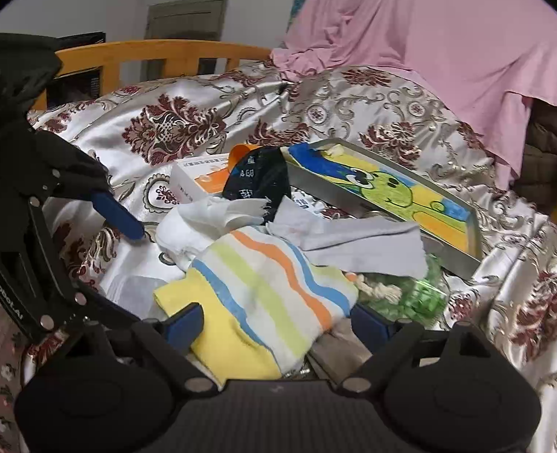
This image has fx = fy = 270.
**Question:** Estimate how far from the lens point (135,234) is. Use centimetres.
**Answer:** 21.3

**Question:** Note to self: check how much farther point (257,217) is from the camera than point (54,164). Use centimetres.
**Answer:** 10.2

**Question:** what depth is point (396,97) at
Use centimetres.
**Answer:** 66.6

